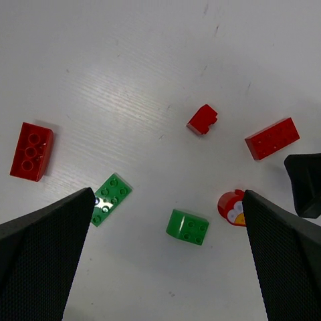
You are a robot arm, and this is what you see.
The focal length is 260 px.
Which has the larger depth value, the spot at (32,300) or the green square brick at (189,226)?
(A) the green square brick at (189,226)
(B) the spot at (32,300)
(A) the green square brick at (189,226)
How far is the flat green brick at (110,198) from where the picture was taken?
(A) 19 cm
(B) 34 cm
(B) 34 cm
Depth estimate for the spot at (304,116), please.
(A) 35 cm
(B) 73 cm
(A) 35 cm
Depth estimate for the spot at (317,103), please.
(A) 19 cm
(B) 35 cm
(B) 35 cm
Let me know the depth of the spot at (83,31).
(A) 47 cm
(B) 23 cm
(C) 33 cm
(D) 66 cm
(C) 33 cm
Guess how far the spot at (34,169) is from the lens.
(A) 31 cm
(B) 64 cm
(A) 31 cm
